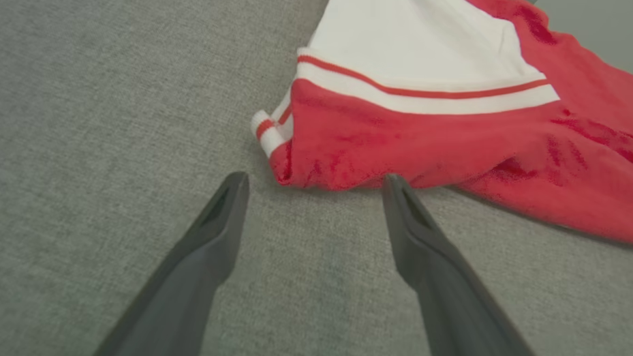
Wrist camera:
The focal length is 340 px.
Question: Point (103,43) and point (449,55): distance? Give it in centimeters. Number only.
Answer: 16.9

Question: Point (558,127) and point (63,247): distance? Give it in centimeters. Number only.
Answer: 22.2

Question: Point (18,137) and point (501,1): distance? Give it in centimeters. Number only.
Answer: 33.8

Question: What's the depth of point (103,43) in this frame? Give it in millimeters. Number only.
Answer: 136

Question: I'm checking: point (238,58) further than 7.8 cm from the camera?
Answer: yes

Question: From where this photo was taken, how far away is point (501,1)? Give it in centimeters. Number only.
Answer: 27.6

